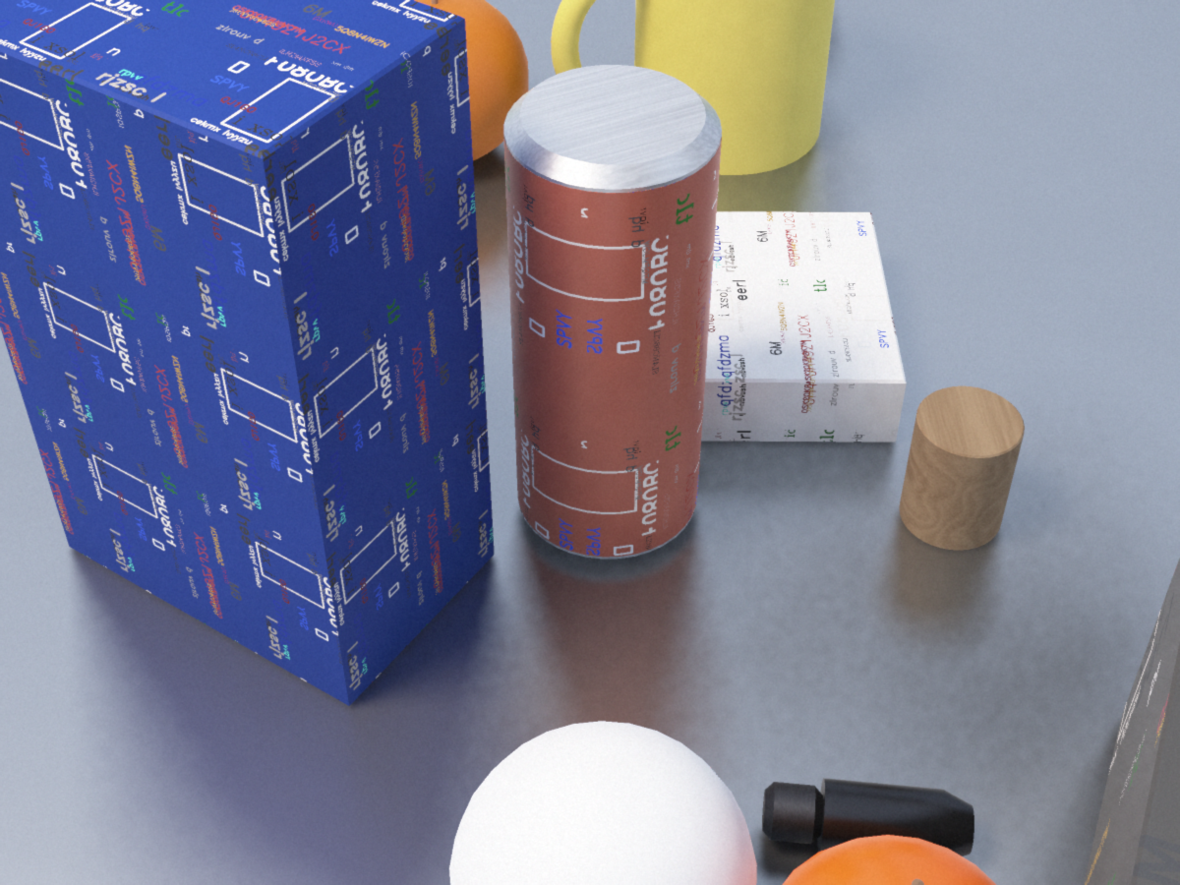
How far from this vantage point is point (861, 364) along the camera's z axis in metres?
0.495

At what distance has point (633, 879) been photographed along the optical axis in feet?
1.068

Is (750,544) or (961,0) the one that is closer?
(750,544)

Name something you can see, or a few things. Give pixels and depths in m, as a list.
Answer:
- can (610, 303): 0.402 m
- cylinder (961, 467): 0.451 m

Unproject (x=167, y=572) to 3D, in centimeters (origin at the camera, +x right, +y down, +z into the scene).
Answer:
(-11.5, 3.5, 44.6)

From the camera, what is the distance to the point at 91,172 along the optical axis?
1.152ft

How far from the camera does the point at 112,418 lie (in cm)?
41.2

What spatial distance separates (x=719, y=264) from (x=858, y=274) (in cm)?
4.5

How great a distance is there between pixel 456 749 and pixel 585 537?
73mm

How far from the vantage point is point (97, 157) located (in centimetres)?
34.7

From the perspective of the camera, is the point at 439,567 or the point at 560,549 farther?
the point at 560,549

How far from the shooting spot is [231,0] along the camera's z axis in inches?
14.12

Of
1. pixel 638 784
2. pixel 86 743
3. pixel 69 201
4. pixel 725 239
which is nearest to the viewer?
pixel 638 784

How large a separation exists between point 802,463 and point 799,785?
0.423 feet

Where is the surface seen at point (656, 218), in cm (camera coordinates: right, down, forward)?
(1.6, -5.3, 38.7)

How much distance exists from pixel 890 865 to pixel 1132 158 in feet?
1.231

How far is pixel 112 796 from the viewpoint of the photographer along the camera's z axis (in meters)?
0.412

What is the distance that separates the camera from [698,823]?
1.102 feet
